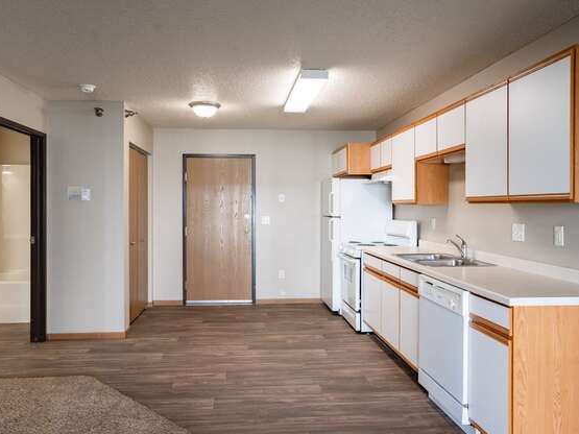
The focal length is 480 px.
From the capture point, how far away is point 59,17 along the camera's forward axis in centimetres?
268

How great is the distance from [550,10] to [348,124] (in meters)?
3.62

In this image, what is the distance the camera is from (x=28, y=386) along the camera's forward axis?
138 inches

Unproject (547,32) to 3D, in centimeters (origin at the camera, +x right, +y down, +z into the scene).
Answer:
(157, -112, 294)

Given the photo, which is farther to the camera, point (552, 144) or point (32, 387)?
point (32, 387)

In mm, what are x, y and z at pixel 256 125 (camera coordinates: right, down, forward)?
(-436, -1190, 6249)

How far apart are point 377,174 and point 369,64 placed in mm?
2049

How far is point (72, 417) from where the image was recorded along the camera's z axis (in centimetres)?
299

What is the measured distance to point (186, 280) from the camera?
6.45m

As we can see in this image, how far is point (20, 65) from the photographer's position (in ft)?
11.7

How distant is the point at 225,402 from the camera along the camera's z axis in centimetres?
324

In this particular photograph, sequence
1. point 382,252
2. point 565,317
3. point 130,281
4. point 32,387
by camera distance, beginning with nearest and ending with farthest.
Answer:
point 565,317 < point 32,387 < point 382,252 < point 130,281

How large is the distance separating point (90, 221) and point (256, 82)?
2193mm

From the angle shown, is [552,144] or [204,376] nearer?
[552,144]

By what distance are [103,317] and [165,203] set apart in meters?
2.01

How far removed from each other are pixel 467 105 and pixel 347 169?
2437 millimetres

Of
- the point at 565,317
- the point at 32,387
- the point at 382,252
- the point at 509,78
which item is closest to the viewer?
the point at 565,317

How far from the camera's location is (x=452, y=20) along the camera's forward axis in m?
2.74

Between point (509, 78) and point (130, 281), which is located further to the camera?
point (130, 281)

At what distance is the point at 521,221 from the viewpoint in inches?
128

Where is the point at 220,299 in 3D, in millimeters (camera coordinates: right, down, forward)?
(-936, 1127, 6501)

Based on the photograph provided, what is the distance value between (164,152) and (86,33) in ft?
11.5

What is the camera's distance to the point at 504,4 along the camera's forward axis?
2.53m
